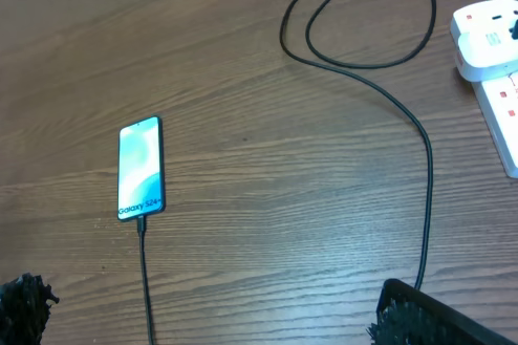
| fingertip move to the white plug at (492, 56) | 26.4 cm to the right / 3.7 cm up / 27.0 cm forward |
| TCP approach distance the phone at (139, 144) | 41.7 cm |
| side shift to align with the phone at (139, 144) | 11.8 cm to the left |
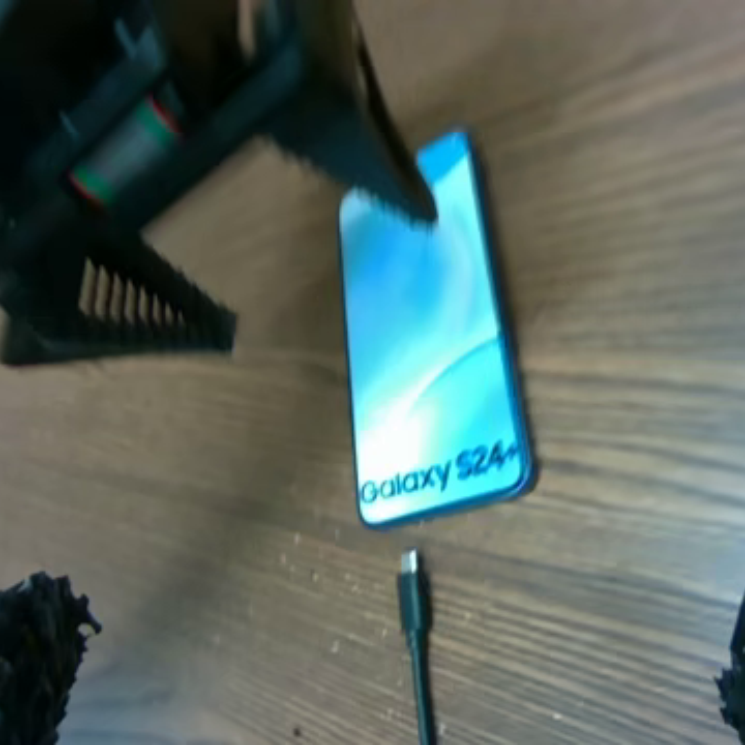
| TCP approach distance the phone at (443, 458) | 13.8 cm |
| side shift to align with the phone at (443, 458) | 1.1 cm to the right |
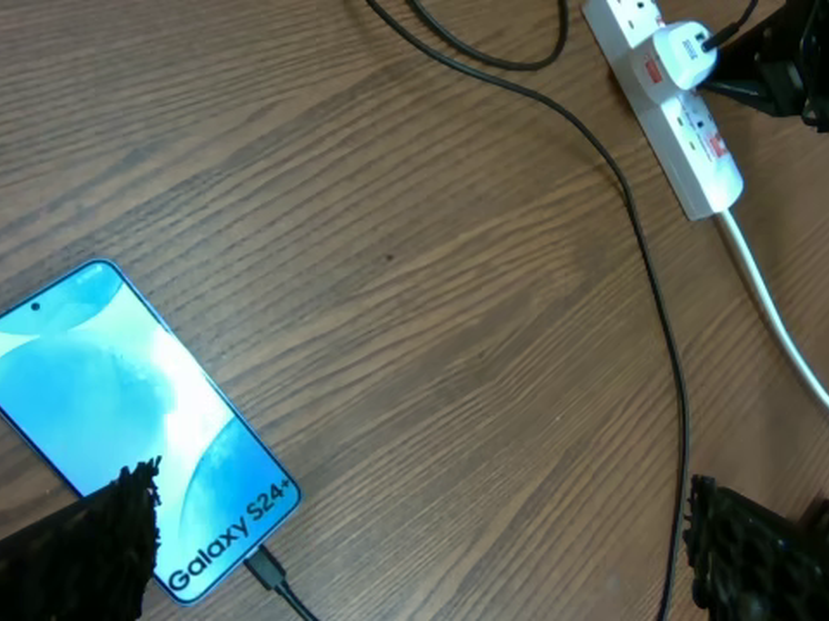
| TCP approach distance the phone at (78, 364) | 14.6 cm |
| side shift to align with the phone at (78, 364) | 15.9 cm to the left |
